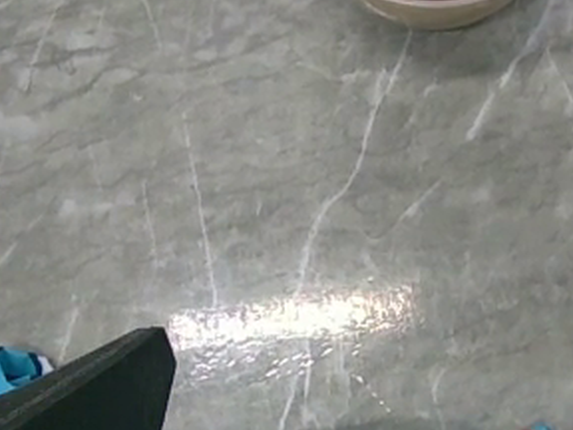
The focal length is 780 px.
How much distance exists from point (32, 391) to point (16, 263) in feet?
0.846

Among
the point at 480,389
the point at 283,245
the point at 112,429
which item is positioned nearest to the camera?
the point at 112,429

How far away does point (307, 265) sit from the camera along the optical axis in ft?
1.114

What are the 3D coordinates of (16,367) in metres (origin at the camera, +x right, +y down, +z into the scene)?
(-0.108, 0.062, 0.335)

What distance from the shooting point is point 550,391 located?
31.3cm

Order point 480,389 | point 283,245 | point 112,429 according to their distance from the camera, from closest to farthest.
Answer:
point 112,429
point 480,389
point 283,245

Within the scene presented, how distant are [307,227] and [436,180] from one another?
0.060m

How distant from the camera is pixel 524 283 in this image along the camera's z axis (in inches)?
12.75

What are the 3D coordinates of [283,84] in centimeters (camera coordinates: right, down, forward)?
(0.0, -5.8, 35.9)

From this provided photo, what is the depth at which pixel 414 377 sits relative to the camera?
0.323 metres

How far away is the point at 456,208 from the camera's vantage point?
33.5 cm

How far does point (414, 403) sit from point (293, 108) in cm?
14.0

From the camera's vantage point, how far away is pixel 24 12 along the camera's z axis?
0.384m

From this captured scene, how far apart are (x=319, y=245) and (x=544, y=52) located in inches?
5.29

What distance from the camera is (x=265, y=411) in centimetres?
32.9

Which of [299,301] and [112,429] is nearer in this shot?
[112,429]

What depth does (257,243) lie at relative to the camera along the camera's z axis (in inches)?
13.58

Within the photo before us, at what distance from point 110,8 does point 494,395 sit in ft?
0.804

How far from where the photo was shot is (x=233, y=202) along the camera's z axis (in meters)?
0.350

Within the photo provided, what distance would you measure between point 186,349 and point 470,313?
4.81 inches

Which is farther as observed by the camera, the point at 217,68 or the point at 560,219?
the point at 217,68

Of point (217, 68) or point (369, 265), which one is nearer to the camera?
point (369, 265)

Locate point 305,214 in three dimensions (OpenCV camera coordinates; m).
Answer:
(0.009, 0.000, 0.345)
